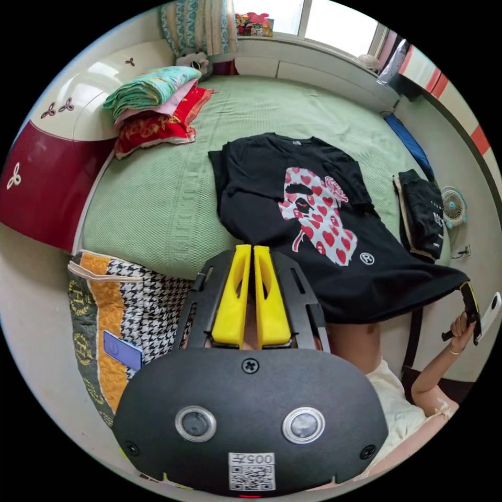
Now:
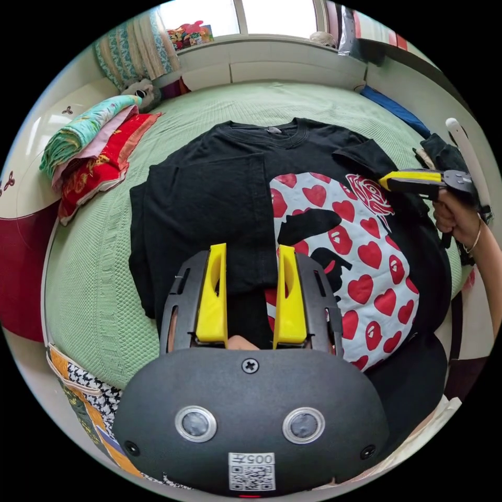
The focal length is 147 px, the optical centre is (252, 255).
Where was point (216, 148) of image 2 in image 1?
[265, 144]
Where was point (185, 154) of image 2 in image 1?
[247, 140]
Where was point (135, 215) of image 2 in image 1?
[217, 167]
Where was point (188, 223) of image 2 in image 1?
[252, 178]
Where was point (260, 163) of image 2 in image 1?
[286, 161]
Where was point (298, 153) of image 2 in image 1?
[306, 160]
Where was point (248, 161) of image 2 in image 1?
[281, 159]
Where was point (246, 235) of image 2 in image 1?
[276, 190]
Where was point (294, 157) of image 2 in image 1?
[303, 162]
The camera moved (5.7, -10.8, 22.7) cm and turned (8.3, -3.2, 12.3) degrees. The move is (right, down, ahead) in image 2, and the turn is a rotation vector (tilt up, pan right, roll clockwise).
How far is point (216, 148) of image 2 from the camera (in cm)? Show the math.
In image 1: (265, 144)
Lens distortion: too large to triangulate
Depth: about 19.5 cm
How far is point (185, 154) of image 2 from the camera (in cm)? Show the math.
In image 1: (247, 140)
Lens distortion: too large to triangulate
Depth: about 20.1 cm
